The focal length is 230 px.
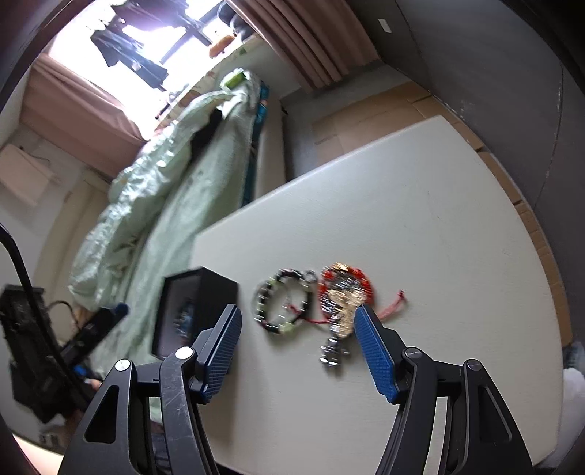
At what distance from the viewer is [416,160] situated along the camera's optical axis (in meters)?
0.19

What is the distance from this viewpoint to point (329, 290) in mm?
195

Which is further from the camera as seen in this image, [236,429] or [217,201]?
[217,201]

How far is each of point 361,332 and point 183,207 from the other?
1.787ft

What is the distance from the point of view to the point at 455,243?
0.14 metres

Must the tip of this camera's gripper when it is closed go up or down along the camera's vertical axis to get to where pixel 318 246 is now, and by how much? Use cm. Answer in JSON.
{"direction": "up", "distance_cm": 4.2}

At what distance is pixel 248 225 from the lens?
12.07 inches

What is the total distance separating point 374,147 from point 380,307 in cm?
18.0

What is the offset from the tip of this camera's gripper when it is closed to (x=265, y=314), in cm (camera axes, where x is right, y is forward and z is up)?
(-3.1, 9.7, -2.8)

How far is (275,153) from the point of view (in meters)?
0.89

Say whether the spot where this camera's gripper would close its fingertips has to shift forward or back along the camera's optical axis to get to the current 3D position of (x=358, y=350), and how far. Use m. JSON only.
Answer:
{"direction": "forward", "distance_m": 0.030}

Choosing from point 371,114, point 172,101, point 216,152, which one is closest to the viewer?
point 216,152

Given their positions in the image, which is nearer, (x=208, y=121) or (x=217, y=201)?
(x=217, y=201)

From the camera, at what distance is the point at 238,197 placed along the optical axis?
56.0 centimetres

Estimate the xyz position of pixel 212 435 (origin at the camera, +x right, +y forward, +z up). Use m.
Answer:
(-0.097, 0.187, -0.217)

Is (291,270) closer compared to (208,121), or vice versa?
(291,270)

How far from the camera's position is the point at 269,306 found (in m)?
0.23

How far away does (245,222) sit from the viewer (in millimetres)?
314

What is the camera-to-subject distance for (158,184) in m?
0.63

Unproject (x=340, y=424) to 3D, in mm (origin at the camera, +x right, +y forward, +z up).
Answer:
(35, 134, -134)

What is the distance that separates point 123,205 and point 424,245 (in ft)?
4.24

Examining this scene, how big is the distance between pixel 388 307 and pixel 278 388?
121 mm

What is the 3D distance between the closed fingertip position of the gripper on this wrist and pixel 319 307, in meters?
0.07

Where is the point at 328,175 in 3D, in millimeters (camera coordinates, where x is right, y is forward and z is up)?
(41, 256, 92)

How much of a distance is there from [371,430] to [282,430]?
0.08m

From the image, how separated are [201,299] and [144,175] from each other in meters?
1.11

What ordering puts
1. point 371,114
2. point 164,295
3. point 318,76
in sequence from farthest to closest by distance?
point 318,76 > point 371,114 > point 164,295
